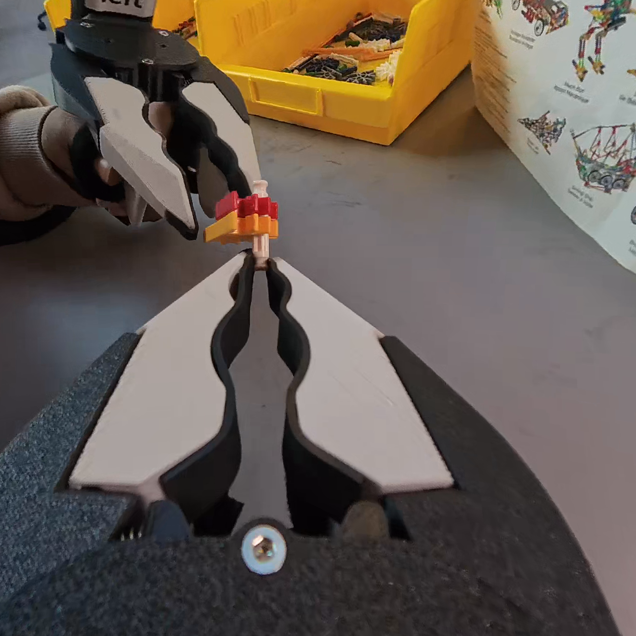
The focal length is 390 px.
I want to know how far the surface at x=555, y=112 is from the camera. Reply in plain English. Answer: It's about 10.4 inches away.
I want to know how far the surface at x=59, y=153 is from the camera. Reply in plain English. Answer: It's about 9.3 inches away.
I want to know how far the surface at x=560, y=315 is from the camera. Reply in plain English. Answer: It's about 9.2 inches away.
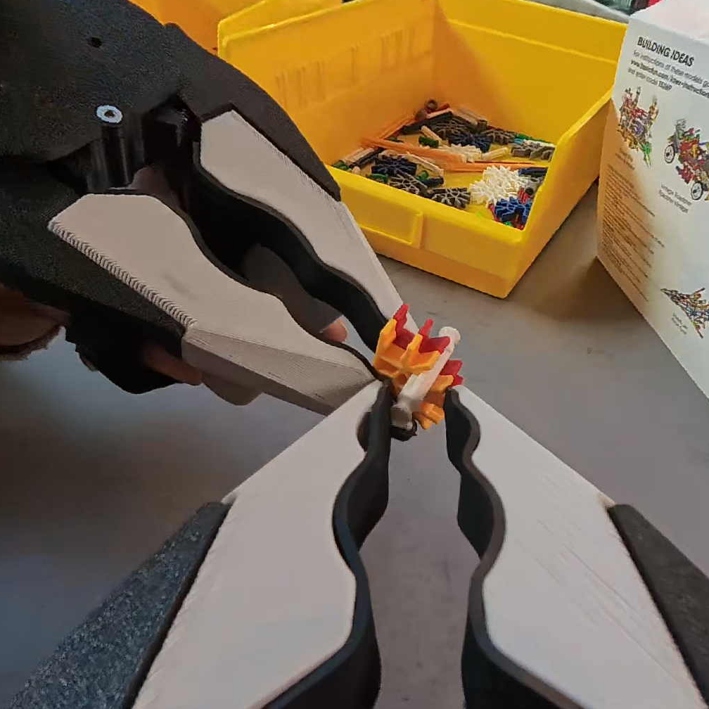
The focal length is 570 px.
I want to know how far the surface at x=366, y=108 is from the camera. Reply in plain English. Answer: It's about 20.4 inches away.
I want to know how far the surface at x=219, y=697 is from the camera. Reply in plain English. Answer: It's about 2.4 inches away.
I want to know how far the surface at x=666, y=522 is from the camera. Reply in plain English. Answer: It's about 9.2 inches away.
